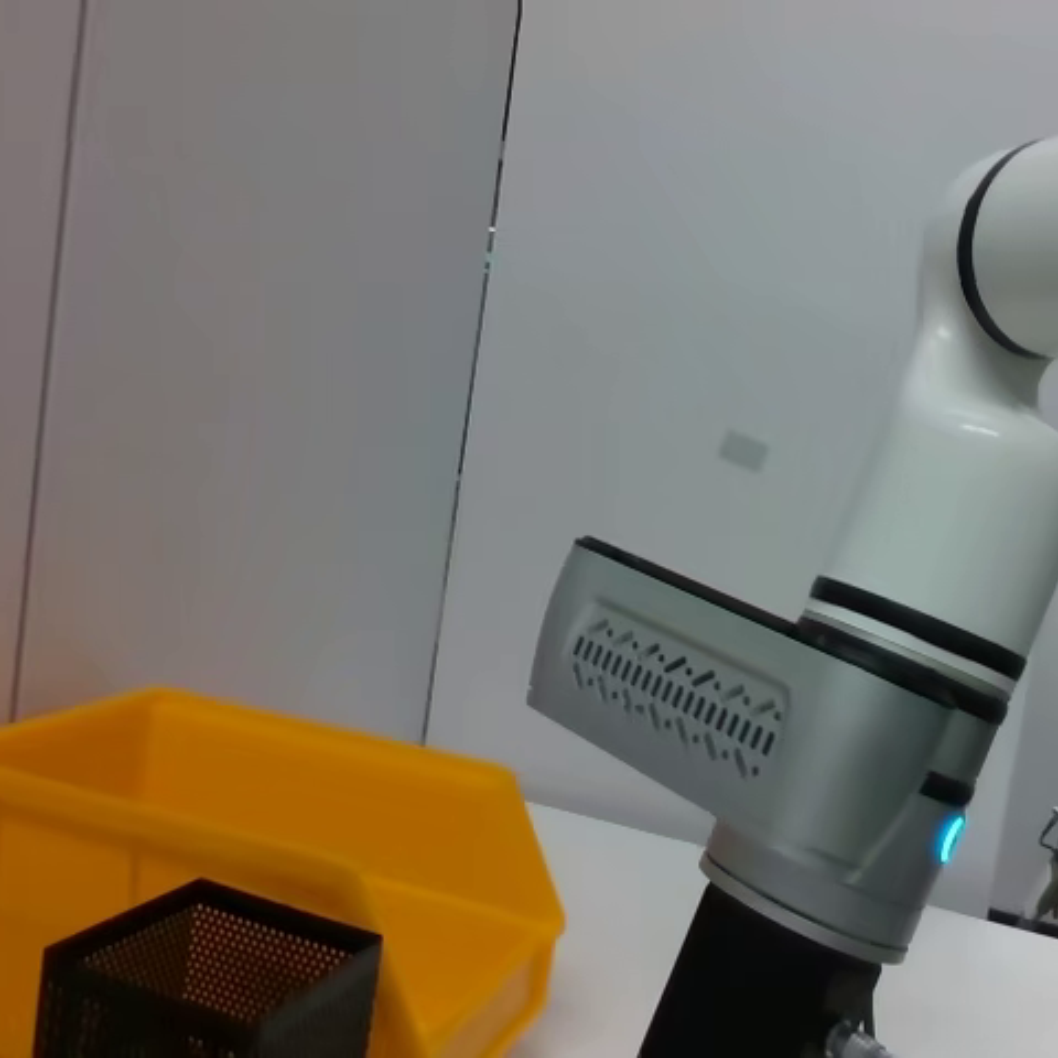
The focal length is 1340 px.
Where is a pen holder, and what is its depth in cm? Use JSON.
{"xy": [201, 970], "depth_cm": 44.8}
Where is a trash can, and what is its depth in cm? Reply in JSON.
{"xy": [245, 838], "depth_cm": 46.8}
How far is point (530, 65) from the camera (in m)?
0.916
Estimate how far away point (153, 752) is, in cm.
62.8
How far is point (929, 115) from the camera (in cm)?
86.4
